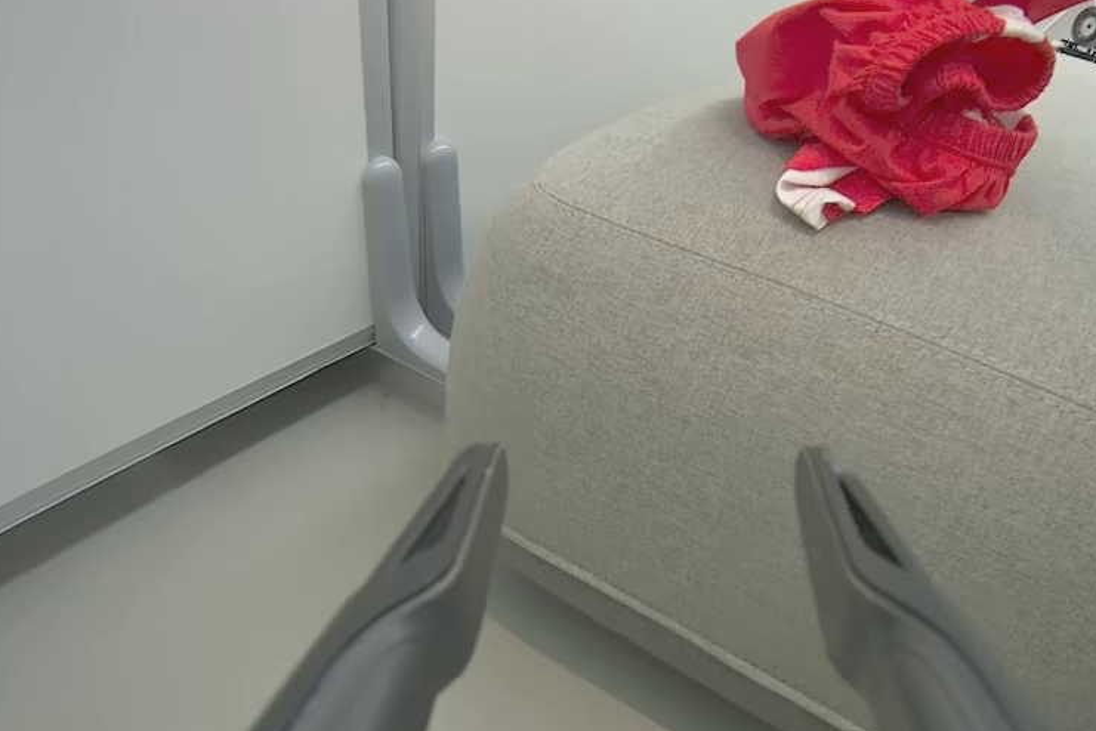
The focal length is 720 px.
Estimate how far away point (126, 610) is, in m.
0.501
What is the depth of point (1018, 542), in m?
0.302
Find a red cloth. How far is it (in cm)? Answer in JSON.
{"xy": [888, 70], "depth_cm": 31.5}
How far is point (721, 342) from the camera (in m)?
0.340
